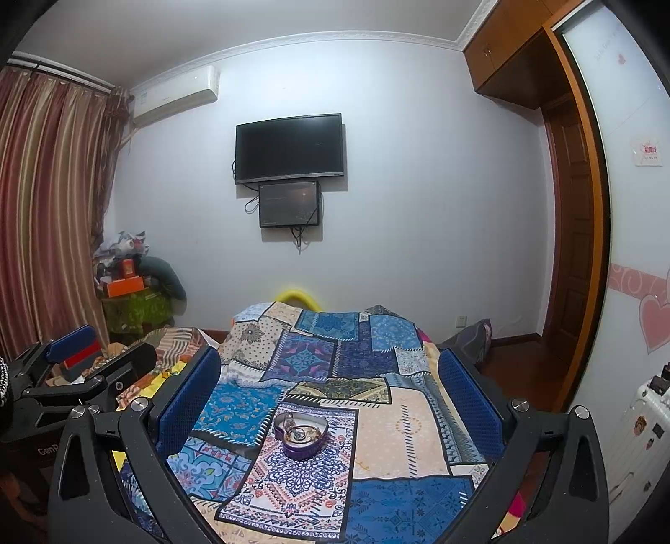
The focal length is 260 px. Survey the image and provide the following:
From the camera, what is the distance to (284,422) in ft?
1.379

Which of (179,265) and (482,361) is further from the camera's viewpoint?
(179,265)

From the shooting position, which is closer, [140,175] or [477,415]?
[477,415]

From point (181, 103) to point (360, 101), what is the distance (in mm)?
1395

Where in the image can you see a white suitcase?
(641, 431)

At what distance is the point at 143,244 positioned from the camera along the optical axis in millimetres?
1711

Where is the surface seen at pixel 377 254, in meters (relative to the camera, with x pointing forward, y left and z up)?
(1.678, -0.334, 0.148)

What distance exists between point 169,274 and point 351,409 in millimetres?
1677

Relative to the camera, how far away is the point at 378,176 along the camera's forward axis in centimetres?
157.6

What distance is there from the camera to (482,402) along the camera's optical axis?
0.079 meters

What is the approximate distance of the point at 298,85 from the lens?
4.845 feet

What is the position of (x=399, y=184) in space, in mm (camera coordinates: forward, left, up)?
(1577, -476, 604)

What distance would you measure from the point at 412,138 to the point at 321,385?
161.3 centimetres

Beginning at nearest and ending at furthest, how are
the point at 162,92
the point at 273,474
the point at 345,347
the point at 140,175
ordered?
the point at 273,474
the point at 345,347
the point at 162,92
the point at 140,175

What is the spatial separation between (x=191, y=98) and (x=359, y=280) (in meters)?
1.912

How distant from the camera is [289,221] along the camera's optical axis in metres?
1.605

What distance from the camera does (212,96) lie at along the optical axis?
1.482 m

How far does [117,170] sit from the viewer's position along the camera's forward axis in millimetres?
1679
